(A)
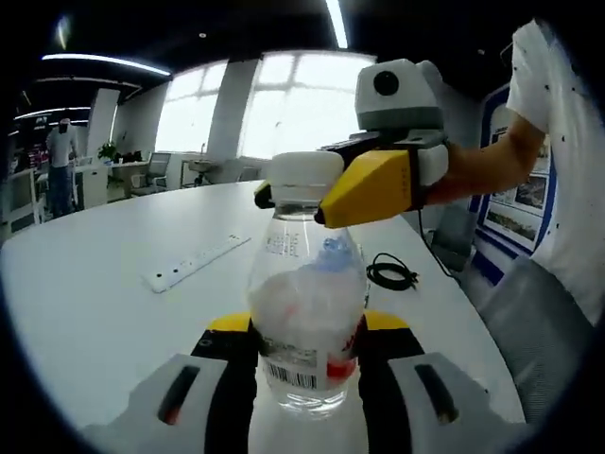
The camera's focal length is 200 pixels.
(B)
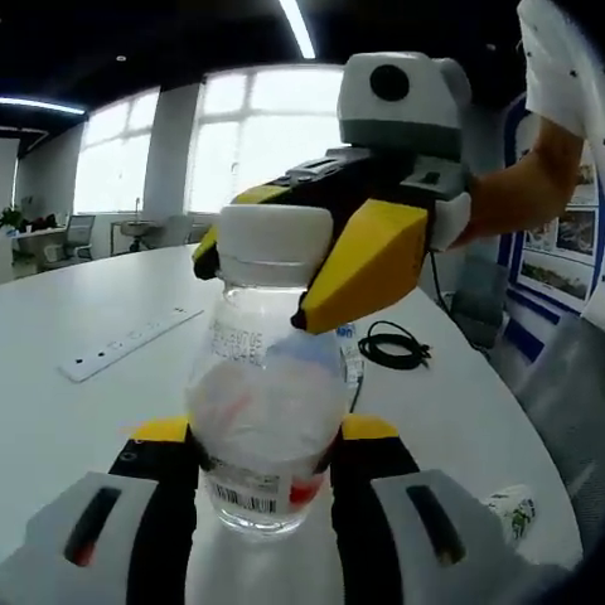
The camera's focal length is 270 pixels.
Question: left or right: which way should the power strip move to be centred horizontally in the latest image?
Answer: right

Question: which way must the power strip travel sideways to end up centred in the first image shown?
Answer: right

